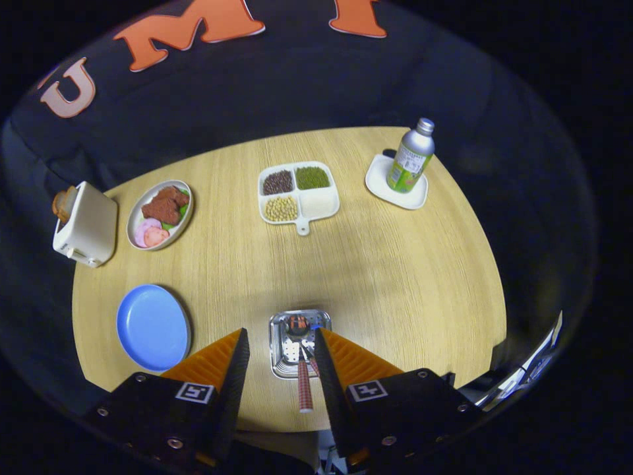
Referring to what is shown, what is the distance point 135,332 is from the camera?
0.282 metres

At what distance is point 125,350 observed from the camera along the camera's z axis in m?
0.246

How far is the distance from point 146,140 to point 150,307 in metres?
0.581

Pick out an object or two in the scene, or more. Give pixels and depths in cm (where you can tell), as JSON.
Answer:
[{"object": "metal cutlery holder", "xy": [297, 343]}, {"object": "metal bottle", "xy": [411, 158], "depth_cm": 31.2}, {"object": "wooden tabletop", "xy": [380, 278], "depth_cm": 34.6}]

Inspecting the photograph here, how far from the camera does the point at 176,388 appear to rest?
0.164 ft

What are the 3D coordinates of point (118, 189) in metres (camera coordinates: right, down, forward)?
(-0.664, -0.208, 0.489)

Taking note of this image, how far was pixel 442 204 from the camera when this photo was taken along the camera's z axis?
0.411 metres

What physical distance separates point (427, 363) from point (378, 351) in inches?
4.16

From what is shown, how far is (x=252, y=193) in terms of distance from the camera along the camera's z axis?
1.438 ft

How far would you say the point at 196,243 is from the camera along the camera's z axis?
388 mm

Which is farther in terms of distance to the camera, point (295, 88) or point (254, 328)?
point (295, 88)

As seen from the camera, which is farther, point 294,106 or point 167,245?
point 294,106

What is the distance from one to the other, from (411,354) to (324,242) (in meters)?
0.274

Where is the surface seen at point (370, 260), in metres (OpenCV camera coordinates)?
(0.093, 0.043, 0.361)

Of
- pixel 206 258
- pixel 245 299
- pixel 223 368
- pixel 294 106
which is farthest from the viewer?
pixel 294 106

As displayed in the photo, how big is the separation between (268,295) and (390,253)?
0.733 feet

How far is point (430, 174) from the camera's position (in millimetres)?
449

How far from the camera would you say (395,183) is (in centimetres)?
39.3
